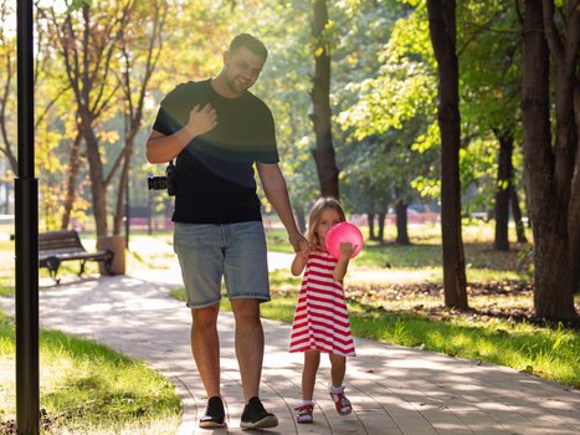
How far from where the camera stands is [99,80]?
31827 mm

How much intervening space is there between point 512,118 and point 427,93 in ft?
6.22

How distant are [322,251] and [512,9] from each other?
16755 mm

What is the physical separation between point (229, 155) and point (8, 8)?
24.3 metres

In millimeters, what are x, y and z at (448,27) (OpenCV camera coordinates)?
(1989, -2369, 15730)

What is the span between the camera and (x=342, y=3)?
21.6 meters

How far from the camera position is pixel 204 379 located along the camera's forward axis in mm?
7131

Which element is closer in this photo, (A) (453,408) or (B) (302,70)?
(A) (453,408)

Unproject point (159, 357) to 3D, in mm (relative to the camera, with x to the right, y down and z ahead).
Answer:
(-1135, 1216, 10963)

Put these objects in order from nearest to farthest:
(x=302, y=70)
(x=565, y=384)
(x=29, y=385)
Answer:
1. (x=29, y=385)
2. (x=565, y=384)
3. (x=302, y=70)

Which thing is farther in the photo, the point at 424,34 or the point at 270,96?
the point at 270,96

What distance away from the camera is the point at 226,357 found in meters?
10.7

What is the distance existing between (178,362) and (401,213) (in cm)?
3413

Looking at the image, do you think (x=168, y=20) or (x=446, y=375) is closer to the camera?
(x=446, y=375)

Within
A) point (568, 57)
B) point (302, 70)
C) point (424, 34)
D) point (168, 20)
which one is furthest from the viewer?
point (302, 70)

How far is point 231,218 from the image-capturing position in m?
6.94

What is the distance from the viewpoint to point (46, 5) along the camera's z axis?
29391 millimetres

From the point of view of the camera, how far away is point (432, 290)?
65.7 ft

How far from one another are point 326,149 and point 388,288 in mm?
2524

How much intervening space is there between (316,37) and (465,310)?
19.9 feet

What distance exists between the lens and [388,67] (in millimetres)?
26444

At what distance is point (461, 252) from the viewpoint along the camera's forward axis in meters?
15.7

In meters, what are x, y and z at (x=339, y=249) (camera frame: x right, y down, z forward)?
(0.28, 0.18, 7.09)
